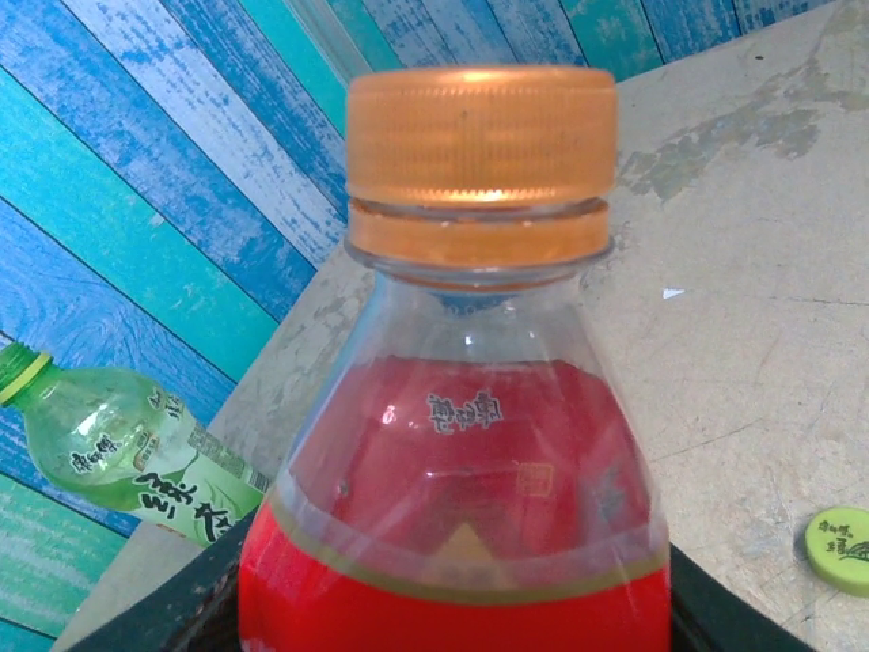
If a radar at the camera scanned the scene, which of the red bottle @ x=463, y=501 or the yellow-green cap @ x=837, y=533 would give the shorter echo delay?

The red bottle

Because of the green bottle @ x=116, y=440, which side of the frame is the risky lane, right or left?

Left

Tap the green bottle @ x=116, y=440 on its right side, camera view. Does the green bottle @ x=116, y=440 end up farther or closer, relative to the yellow-green cap @ x=837, y=533?

Farther

If the gripper and the yellow-green cap @ x=837, y=533 were listed in the camera's left-to-right order, would the yellow-green cap @ x=837, y=533 come first?

No

